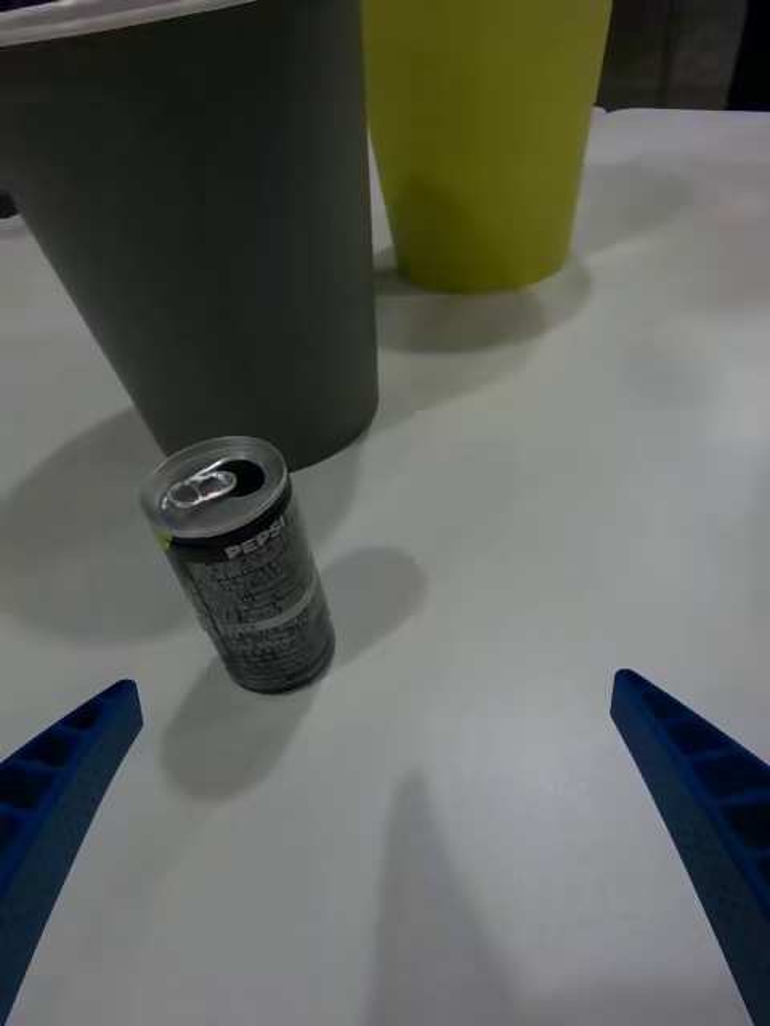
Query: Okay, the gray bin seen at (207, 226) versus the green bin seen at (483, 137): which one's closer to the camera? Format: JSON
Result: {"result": "gray bin"}
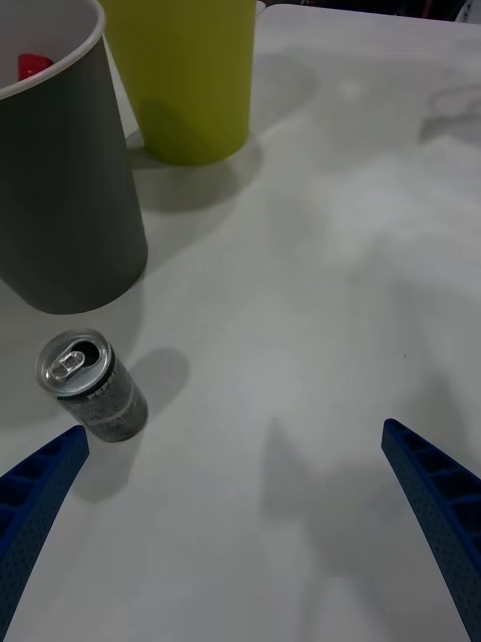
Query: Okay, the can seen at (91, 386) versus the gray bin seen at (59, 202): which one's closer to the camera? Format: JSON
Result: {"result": "can"}
